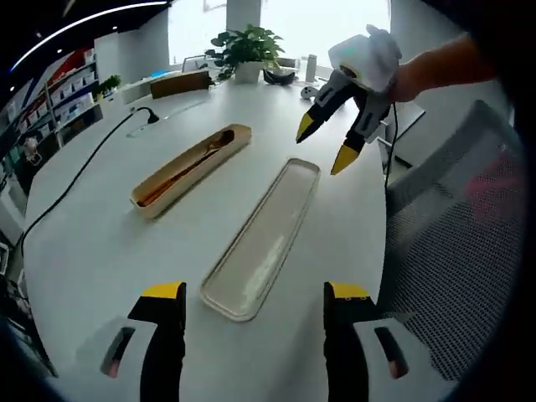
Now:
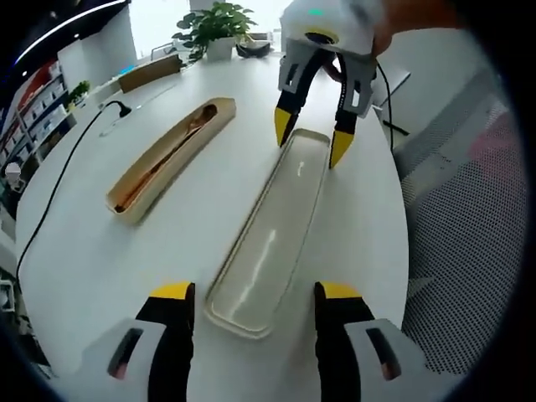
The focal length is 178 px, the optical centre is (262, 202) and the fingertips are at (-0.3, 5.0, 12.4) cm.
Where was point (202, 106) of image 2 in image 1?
[222, 130]
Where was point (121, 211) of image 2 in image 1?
[142, 206]
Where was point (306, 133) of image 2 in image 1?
[300, 162]
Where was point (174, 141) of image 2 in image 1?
[195, 157]
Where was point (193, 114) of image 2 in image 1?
[214, 136]
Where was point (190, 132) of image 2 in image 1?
[209, 152]
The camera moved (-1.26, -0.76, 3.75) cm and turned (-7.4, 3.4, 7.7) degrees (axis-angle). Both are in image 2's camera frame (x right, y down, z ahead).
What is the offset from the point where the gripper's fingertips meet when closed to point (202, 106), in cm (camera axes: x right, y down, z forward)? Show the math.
Match in image 1: (222, 130)
Lens distortion: too large to triangulate
Estimated depth ≈ 23.8 cm
Right of the camera ≈ -9.4 cm
Down from the camera ≈ -15.0 cm
Offset = (right, down, depth) - fingertips = (-9.4, -15.0, 23.8) - (-0.3, 5.0, 12.4) = (-9.1, -20.0, 11.4) cm
Would the fingertips close on that exact spot? no
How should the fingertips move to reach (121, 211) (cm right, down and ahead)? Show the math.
Match in image 1: (142, 206)
Lens distortion: too large to triangulate
Estimated depth ≈ 14.5 cm
Right of the camera ≈ -15.0 cm
Down from the camera ≈ 0.9 cm
Offset = (right, down, depth) - fingertips = (-15.0, 0.9, 14.5) - (-0.3, 5.0, 12.4) = (-14.7, -4.1, 2.1) cm
Would the fingertips close on that exact spot? no
